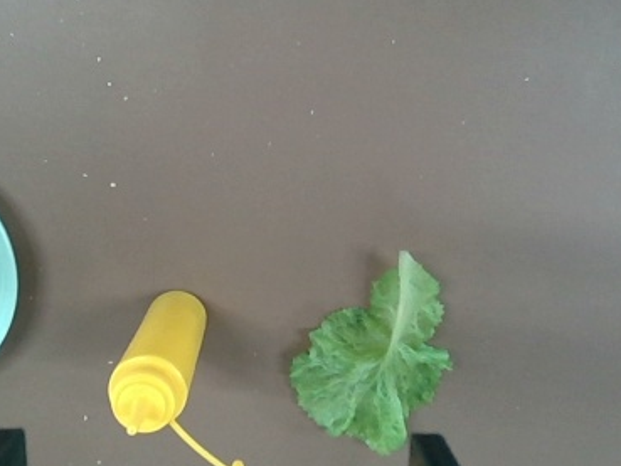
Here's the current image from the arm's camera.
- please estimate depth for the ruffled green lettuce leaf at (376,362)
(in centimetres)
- About 51.1 centimetres.
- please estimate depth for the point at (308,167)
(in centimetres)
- About 49.4 centimetres.
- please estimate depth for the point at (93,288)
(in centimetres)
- About 51.3 centimetres.
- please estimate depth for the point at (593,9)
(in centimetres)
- About 47.1 centimetres.
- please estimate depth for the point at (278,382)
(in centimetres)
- About 53.5 centimetres.
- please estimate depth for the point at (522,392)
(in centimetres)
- About 53.9 centimetres.
